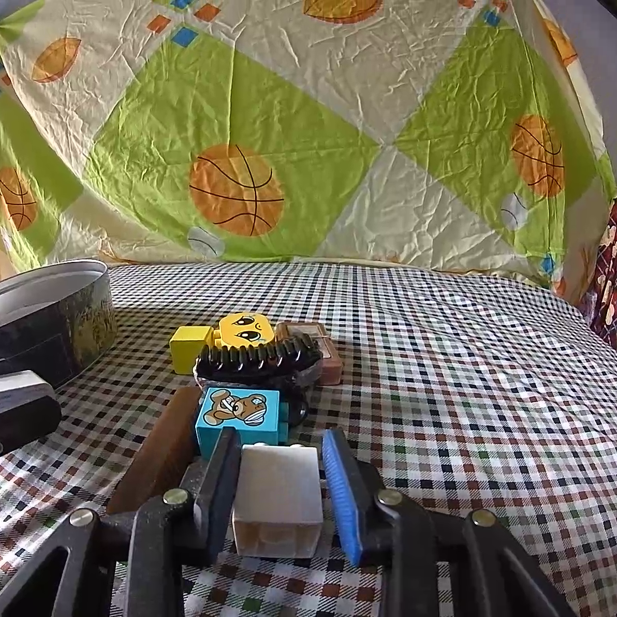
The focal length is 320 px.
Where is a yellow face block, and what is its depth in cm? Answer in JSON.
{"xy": [239, 330], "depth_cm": 22.9}
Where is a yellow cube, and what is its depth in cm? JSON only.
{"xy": [188, 341], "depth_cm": 22.2}
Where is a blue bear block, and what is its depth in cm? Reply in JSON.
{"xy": [256, 414], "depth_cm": 14.8}
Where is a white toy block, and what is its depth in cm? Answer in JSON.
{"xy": [277, 510], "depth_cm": 10.0}
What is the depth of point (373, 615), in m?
0.085
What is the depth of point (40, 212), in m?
0.481
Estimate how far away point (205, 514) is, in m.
0.073
